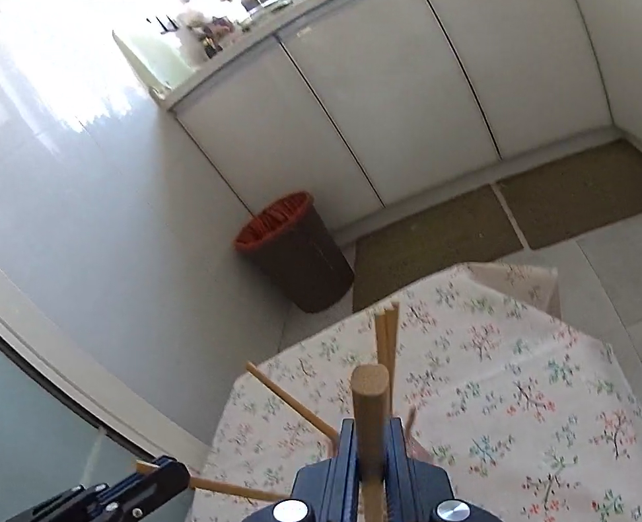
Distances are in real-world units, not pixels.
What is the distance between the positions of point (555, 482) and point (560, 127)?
110.7 centimetres

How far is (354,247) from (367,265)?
150mm

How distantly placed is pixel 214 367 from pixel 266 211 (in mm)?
538

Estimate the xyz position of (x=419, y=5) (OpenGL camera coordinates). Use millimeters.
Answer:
(232, 701, -919)

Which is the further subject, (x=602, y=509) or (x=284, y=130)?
(x=284, y=130)

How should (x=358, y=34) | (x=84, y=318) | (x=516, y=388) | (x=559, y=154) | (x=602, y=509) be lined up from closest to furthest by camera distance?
(x=602, y=509) → (x=516, y=388) → (x=84, y=318) → (x=358, y=34) → (x=559, y=154)

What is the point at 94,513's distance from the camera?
162 mm

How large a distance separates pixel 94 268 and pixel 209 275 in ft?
1.20

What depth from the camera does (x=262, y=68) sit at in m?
1.08

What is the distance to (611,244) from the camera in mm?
781

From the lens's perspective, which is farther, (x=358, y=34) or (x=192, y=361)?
(x=358, y=34)

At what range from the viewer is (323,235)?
116.7 centimetres

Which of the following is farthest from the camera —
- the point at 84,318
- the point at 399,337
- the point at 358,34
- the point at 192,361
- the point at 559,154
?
the point at 559,154

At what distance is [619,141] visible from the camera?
103.1cm

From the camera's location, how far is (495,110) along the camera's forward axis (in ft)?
3.49

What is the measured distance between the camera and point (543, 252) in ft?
2.92

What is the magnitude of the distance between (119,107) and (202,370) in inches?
29.25

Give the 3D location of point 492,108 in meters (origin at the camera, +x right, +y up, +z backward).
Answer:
(0.478, 0.467, -1.062)

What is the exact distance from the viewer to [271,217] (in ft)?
4.21

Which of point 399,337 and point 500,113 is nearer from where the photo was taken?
point 399,337

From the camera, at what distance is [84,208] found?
30.65 inches

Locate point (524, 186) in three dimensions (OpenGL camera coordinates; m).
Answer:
(0.613, 0.251, -1.137)

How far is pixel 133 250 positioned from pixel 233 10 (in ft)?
3.92
